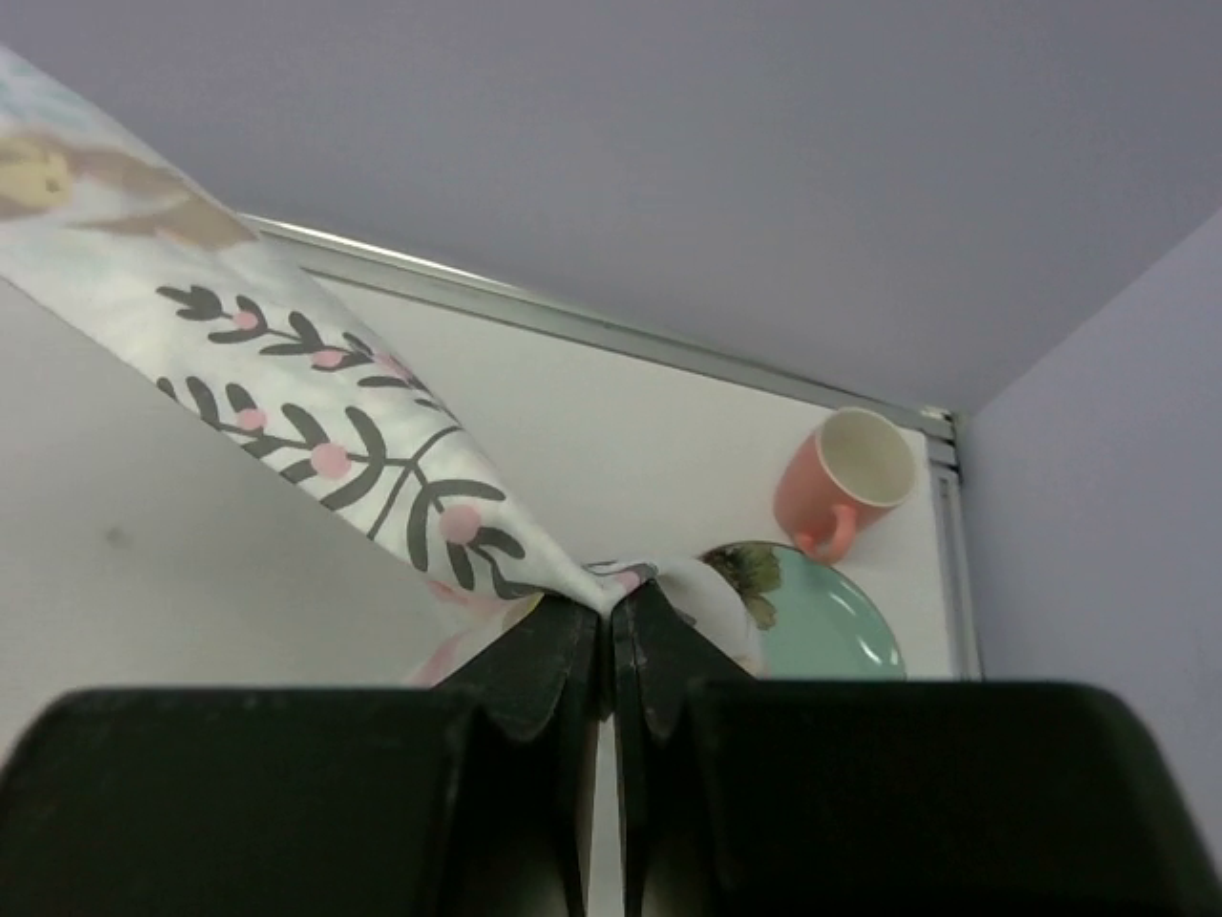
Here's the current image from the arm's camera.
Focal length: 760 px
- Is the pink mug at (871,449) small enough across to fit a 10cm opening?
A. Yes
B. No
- A
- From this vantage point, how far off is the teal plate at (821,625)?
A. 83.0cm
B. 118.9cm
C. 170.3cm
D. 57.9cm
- D
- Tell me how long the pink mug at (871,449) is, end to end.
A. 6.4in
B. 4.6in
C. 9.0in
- B
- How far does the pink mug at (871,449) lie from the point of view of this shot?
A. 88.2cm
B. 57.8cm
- B
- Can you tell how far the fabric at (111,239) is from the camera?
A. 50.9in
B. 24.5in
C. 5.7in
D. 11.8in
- C
